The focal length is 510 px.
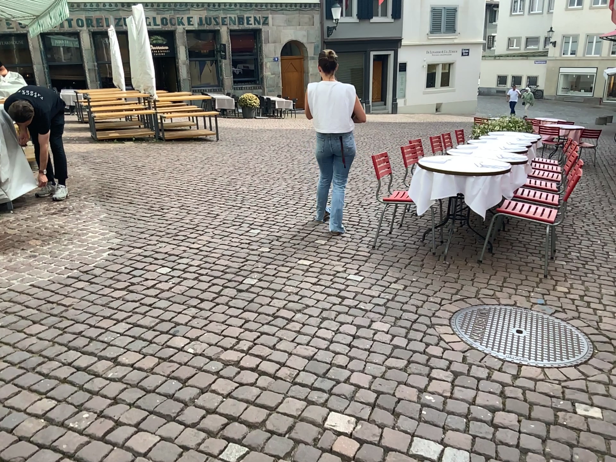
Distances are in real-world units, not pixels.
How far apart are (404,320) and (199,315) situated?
1.17 metres

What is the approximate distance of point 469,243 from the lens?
4512 millimetres

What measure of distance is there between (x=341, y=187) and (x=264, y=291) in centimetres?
167

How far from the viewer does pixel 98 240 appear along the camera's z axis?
414 centimetres

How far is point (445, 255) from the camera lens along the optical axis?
4.17 m

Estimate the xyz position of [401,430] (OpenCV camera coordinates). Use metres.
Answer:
(0.39, 0.78, 2.01)

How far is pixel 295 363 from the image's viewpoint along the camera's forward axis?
2.45 m

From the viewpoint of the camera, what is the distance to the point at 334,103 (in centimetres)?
428

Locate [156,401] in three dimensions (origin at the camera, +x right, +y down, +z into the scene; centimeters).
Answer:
(-60, 70, 212)

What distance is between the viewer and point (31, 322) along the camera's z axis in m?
2.75

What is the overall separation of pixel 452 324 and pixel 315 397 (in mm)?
1087

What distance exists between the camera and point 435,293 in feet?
11.0

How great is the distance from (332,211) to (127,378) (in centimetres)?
279

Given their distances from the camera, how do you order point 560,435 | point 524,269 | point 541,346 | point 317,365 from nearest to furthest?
point 560,435, point 317,365, point 541,346, point 524,269

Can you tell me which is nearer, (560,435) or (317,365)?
(560,435)

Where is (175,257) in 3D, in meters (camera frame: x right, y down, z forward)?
(-0.94, 0.19, 3.81)

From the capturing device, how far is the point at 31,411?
205 centimetres

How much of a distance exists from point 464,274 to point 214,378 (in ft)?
7.09

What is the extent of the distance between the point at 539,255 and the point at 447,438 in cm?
276

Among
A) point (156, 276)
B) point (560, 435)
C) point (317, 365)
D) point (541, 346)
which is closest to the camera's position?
point (560, 435)

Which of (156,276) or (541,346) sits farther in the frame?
(156,276)

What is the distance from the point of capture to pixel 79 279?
334 cm

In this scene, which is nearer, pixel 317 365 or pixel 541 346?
pixel 317 365
